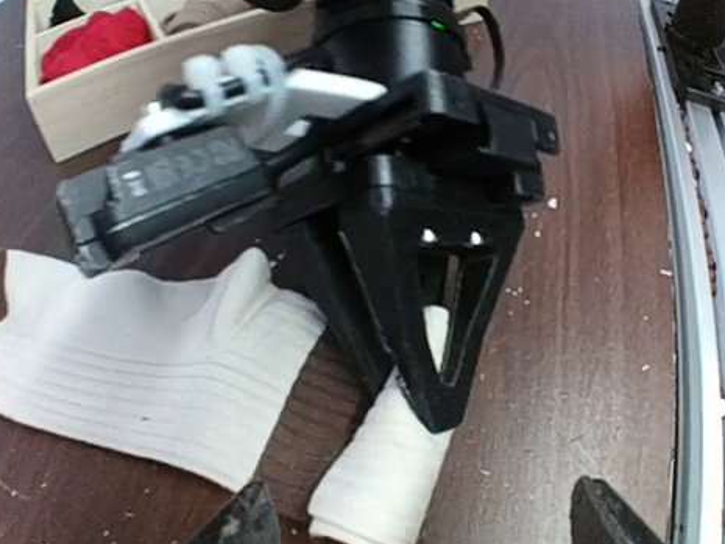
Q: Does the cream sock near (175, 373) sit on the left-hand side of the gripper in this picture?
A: Yes.
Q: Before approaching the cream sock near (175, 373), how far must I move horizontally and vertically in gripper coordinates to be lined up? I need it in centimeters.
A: left: 9.6, then down: 3.7
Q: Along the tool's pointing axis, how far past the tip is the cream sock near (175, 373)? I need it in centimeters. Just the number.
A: 7.9
